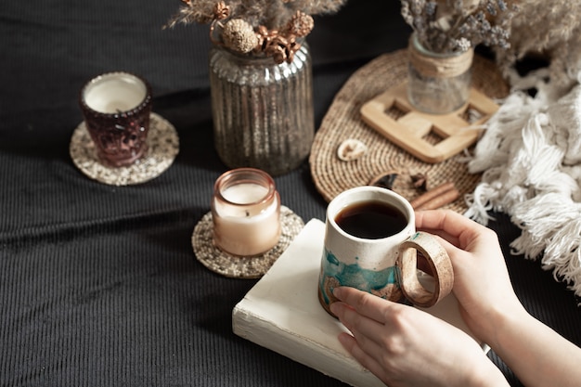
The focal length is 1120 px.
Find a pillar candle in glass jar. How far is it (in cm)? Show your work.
Pixel: (246, 212)
Edges: (244, 168), (247, 255)
Apparent span = √((247 - 244)² + (255 - 168)²) = 87 px
Real span ≈ 10.1 cm
Depth = focal length × real span / apparent span = 1120 × 10.1 / 87 = 130.0 cm
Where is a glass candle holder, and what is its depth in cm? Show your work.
Pixel: (117, 116)
Edges: (113, 72), (122, 165)
Apparent span = √((122 - 113)² + (165 - 72)²) = 93 px
Real span ≈ 11.8 cm
Depth = focal length × real span / apparent span = 1120 × 11.8 / 93 = 142.1 cm
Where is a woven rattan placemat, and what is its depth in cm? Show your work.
Pixel: (378, 144)
Edges: (309, 159), (508, 92)
Apparent span = √((508 - 309)² + (159 - 92)²) = 210 px
Real span ≈ 27.3 cm
Depth = focal length × real span / apparent span = 1120 × 27.3 / 210 = 145.6 cm
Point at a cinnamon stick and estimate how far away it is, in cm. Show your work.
Pixel: (432, 195)
Edges: (411, 205), (453, 184)
Apparent span = √((453 - 411)² + (205 - 184)²) = 47 px
Real span ≈ 5.7 cm
Depth = focal length × real span / apparent span = 1120 × 5.7 / 47 = 135.8 cm
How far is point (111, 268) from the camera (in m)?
1.316
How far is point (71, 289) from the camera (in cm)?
129.4
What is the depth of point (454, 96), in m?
1.466
